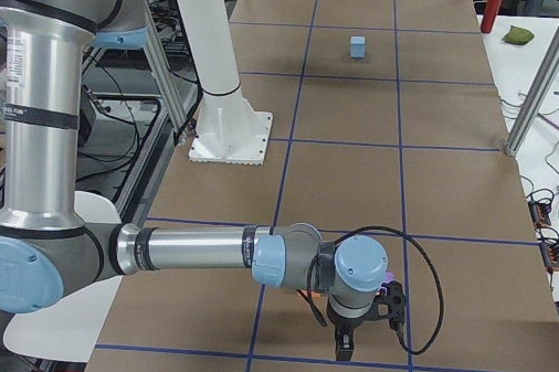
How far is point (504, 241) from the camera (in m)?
1.225
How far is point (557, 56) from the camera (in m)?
1.126
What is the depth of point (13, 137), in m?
0.550
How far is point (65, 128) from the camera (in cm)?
57.2
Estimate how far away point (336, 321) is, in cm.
71.1
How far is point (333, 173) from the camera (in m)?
1.385
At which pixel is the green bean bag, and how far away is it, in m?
(517, 35), 2.036 m
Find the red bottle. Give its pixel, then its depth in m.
(494, 1), 1.967 m
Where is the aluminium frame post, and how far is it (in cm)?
(555, 70), 114.9 cm
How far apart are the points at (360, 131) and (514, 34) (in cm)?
115.5
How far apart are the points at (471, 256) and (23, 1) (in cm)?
110.2
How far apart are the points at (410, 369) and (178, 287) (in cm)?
65.8
